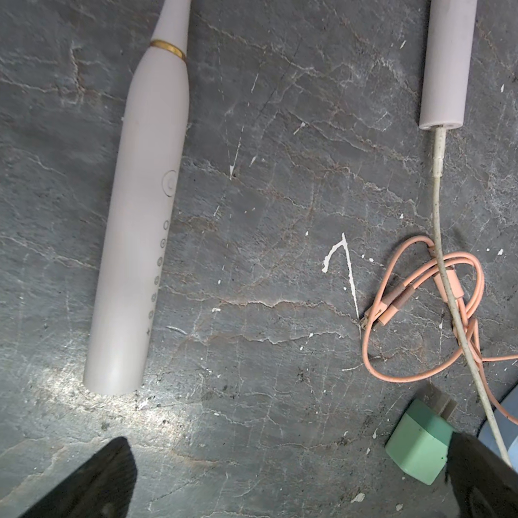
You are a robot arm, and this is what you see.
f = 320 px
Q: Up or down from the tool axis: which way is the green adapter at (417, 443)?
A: Down
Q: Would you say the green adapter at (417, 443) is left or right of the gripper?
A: Right
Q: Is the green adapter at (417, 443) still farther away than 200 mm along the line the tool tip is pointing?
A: No
